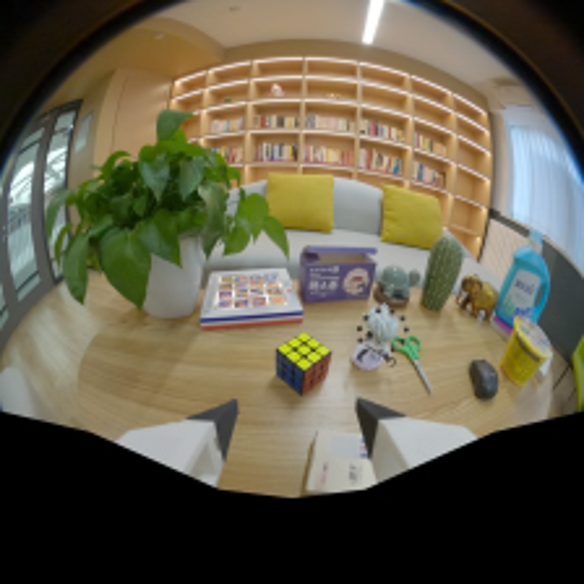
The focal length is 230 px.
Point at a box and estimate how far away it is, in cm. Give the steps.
Location: (327, 275)
Opposite edges: (338, 248), (338, 298)
Size in the image = 298 - 248 = 50 px
Physical size ≈ 10.6 cm
Depth = focal length × physical size / size in the image = 230 × 10.6 / 50 = 48.8 cm
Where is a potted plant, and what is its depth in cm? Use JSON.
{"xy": [149, 222], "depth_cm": 24.6}
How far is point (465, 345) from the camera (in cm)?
36.2
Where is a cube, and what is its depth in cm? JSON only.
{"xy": [303, 361], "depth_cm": 27.2}
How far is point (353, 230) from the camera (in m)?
1.264
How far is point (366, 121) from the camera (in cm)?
180.5
